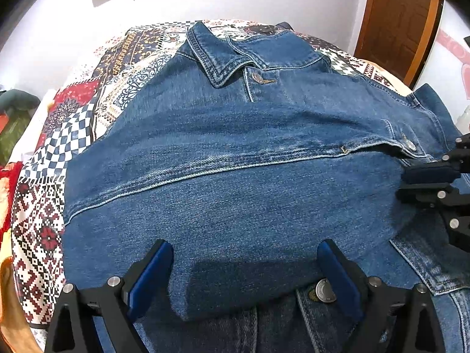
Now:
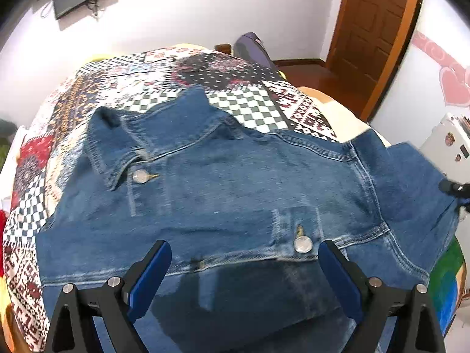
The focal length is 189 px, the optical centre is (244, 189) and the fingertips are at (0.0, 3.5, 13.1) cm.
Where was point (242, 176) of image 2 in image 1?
[346, 98]
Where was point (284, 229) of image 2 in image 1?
[396, 131]
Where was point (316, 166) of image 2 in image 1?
[395, 106]
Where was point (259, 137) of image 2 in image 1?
[350, 76]
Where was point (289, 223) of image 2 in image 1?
[397, 128]
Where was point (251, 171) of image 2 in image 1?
[352, 97]
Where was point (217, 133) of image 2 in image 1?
[318, 66]
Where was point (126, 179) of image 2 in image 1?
[240, 77]
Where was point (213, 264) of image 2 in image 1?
[354, 147]
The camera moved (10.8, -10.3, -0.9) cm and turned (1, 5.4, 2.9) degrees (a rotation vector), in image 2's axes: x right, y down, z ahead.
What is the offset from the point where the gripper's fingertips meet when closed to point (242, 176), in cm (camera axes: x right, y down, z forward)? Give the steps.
Match in image 1: (346, 98)
Lens distortion: too large to triangulate
Estimated depth ≈ 21.2 cm
Right of the camera ≈ -0.3 cm
Down from the camera ≈ -1.6 cm
Offset = (right, down, depth) - fingertips = (-0.3, -1.6, 21.2) - (0.0, 3.5, 13.1) = (-0.3, -5.1, 8.1) cm
Is that point where the fingertips would close? no
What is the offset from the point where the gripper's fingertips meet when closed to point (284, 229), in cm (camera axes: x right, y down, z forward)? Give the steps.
Match in image 1: (396, 131)
Lens distortion: too large to triangulate
Estimated depth ≈ 17.1 cm
Right of the camera = (x - centre x) × depth / focal length = (284 - 244) × 17.1 / 189 = 3.6 cm
Down from the camera = (y - centre y) × depth / focal length = (229 - 189) × 17.1 / 189 = 3.6 cm
Offset = (right, down, depth) - fingertips = (3.6, 3.6, 17.1) - (0.0, 3.5, 13.1) = (3.6, 0.1, 4.0) cm
Is that point where the fingertips would close? no
